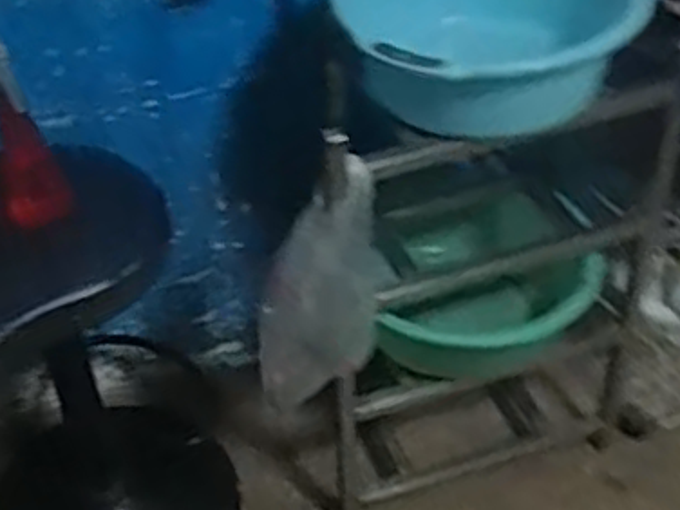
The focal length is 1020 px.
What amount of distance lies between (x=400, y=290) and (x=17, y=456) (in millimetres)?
735

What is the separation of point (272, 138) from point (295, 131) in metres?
0.038

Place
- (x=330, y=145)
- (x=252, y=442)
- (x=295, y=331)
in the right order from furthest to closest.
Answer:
(x=252, y=442) → (x=295, y=331) → (x=330, y=145)

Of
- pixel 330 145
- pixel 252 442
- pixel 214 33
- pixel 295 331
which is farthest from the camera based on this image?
pixel 252 442

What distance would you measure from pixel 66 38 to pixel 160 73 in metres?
0.140

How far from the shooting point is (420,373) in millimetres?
1349

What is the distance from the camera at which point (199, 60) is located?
1.387m

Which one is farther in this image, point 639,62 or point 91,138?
point 91,138

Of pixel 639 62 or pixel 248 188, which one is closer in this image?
pixel 639 62

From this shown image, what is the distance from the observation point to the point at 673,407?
159.7 cm

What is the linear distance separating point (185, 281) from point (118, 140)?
29.9cm

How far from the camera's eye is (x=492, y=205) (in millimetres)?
1388

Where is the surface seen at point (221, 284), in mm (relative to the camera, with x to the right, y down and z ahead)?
(-192, 48, 1642)

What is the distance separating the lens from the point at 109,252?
43.10 inches

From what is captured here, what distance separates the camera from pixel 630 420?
162.5cm

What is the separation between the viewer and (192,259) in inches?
63.15

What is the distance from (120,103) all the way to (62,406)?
538 millimetres

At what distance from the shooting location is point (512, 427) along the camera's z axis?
1.622 metres

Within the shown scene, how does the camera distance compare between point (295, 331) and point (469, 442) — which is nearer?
point (295, 331)

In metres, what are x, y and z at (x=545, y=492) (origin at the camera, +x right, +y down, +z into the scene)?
(0.300, 0.350, 1.564)

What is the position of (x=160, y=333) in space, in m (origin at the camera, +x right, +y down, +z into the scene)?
(-0.294, 0.128, 1.646)

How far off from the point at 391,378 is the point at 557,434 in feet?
1.317

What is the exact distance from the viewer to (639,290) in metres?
1.467
